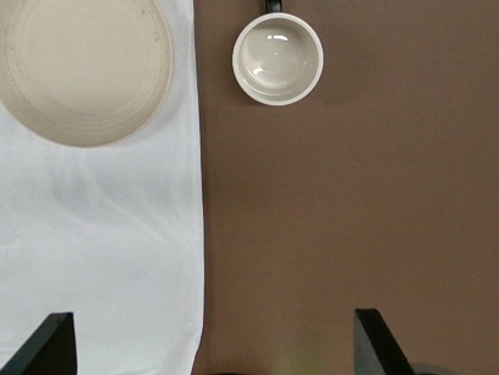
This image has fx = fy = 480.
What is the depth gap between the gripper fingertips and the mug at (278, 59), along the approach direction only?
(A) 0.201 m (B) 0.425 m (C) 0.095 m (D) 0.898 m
(B)
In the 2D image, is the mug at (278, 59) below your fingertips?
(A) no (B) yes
(A)
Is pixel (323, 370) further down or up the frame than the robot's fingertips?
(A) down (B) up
(A)
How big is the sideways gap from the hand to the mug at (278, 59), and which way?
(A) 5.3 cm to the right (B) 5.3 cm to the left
(A)
